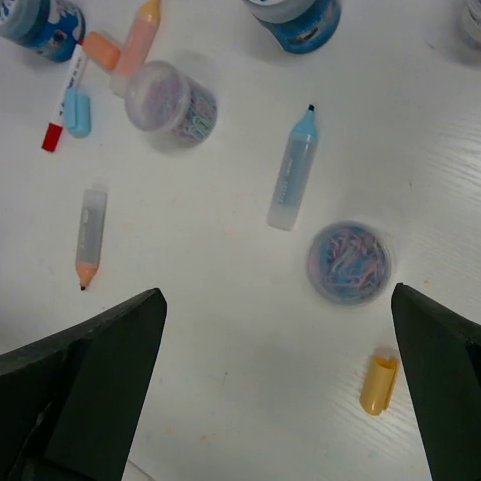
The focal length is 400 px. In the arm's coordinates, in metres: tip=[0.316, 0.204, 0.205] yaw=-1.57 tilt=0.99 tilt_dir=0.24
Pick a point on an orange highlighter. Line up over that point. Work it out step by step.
Orange highlighter: at (145, 25)
Spot straight below the gripper: (351, 284)
Offset right in the picture ≈ -0.193 m
Offset up in the picture ≈ 0.242 m
Picture right, in the arm's axes = (cos(yaw), sin(yaw)) = (cos(-1.57), sin(-1.57)) = (0.001, -1.000)
Picture up, in the arm's axes = (-sin(yaw), cos(yaw)) = (1.000, 0.001)
Move = offset right · picture right + offset up · picture up = -0.193 · (0.001, -1.000) + 0.242 · (1.000, 0.001) = (0.242, 0.193) m
Goal = tip + move = (0.316, 0.204) + (0.242, 0.193) = (0.558, 0.397) m
Length of the move = √(0.242² + 0.193²) = 0.310 m
Lined up before moving (within 0.02 m)? 0.310 ≥ 0.02, so no
